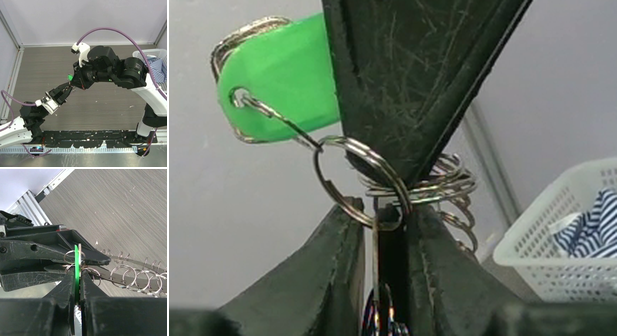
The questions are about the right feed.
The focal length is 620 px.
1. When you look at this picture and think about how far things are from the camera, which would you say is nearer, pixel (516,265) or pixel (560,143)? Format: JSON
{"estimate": "pixel (516,265)"}
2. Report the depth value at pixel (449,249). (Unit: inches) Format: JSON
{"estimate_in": 4.2}
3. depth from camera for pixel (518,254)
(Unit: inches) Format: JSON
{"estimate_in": 30.9}
